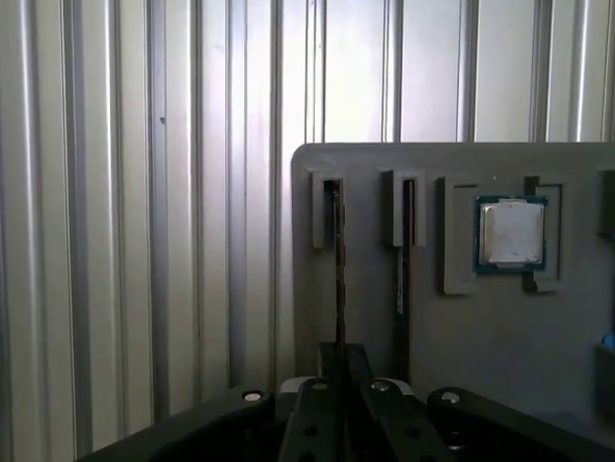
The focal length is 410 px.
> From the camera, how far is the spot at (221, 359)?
Approx. 21.2cm
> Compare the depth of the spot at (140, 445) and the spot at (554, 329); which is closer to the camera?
The spot at (140, 445)
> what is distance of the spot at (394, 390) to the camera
Approx. 11.2cm
